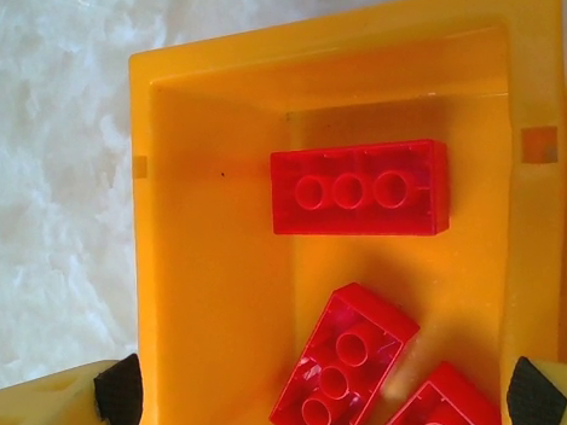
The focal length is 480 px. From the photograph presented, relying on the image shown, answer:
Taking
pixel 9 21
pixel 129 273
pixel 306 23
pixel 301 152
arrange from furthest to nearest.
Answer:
pixel 9 21, pixel 129 273, pixel 301 152, pixel 306 23

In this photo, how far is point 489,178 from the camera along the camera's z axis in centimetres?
16.3

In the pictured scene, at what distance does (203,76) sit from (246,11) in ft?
0.325

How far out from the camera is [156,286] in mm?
149

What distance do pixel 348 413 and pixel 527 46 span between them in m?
0.143

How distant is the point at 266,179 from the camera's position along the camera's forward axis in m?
0.189

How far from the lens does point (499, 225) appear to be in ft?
0.532

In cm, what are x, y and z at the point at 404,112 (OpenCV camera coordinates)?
(4.6, -3.8, 17.9)

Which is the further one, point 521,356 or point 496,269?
point 496,269

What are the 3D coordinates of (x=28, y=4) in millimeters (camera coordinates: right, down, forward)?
(-165, -136, 318)

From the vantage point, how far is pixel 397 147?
15.6 centimetres

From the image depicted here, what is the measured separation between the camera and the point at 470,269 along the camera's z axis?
0.553 ft

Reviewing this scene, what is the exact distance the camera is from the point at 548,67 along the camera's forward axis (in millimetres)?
87

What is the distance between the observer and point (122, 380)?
0.297 ft

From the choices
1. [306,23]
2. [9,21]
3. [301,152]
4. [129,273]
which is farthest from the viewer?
[9,21]

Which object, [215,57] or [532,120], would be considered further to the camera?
[215,57]

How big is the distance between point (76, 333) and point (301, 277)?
17.5cm

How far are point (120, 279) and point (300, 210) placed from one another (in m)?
0.149

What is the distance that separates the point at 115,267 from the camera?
0.927 feet

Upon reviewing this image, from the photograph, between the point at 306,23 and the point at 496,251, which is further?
the point at 496,251

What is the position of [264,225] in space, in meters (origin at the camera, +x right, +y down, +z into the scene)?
(-0.007, 0.005, 0.188)

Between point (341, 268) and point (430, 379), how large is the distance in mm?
58

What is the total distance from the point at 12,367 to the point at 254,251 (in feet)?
0.858
